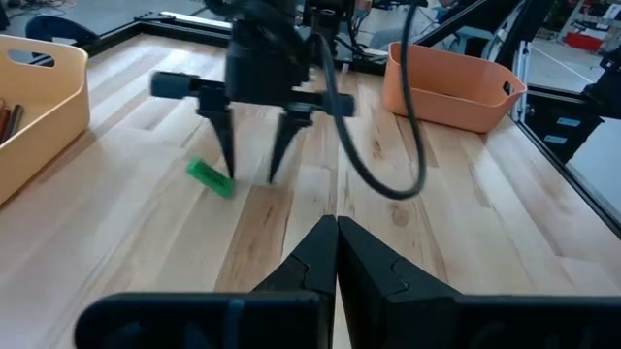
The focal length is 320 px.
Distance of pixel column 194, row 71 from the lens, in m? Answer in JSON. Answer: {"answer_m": 0.516}
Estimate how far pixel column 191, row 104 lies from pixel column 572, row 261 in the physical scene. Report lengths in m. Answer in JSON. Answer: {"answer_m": 0.474}
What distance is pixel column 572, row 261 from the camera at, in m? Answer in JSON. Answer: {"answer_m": 0.301}
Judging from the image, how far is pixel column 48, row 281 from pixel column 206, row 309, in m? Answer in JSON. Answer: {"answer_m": 0.248}
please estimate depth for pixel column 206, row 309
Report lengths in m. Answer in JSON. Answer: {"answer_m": 0.034}
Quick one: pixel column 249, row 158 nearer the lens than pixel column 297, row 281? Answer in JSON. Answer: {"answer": false}
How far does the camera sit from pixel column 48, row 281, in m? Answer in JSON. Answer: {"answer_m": 0.209}
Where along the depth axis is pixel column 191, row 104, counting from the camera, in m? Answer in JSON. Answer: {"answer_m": 0.430}
